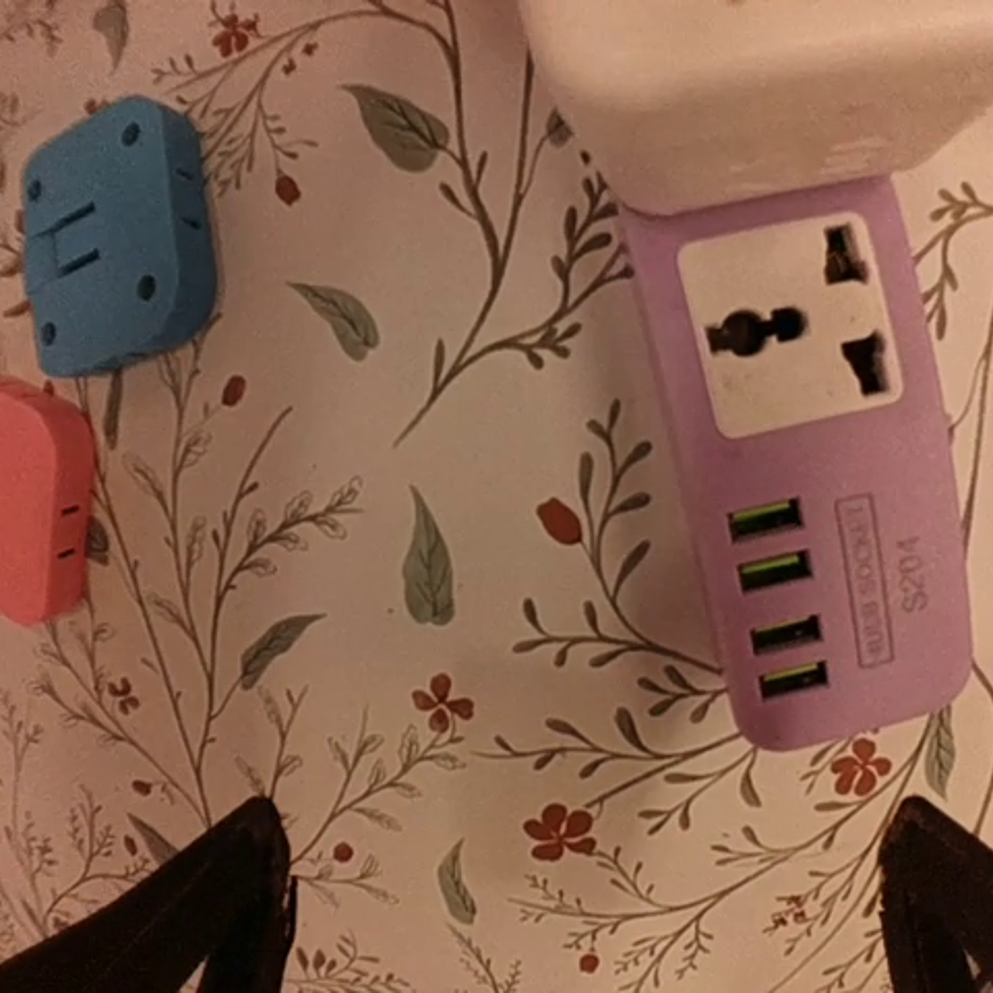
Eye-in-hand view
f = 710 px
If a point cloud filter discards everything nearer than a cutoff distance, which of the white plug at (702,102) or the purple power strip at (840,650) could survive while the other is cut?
the purple power strip
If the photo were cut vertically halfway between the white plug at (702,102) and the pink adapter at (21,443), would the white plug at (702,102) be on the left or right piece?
right
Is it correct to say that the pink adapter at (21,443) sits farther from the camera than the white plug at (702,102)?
yes
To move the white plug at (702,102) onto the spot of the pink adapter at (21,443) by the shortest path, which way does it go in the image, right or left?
left
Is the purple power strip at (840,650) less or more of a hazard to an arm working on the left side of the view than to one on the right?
less
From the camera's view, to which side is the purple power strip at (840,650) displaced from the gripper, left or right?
right
